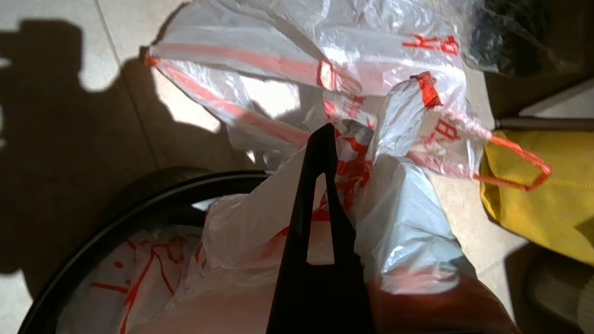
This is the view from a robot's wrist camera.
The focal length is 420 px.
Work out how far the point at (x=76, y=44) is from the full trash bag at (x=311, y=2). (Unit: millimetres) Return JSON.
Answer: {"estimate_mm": 277}
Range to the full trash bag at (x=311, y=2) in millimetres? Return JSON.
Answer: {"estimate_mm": 341}
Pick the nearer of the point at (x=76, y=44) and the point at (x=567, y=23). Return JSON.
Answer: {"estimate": "point at (x=76, y=44)"}
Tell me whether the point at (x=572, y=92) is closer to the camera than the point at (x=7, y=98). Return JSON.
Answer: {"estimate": false}
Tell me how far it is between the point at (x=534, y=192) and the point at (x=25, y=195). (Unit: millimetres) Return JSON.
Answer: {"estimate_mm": 630}
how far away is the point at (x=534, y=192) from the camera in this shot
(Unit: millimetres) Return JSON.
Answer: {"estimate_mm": 575}
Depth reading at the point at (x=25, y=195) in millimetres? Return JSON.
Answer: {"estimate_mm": 453}
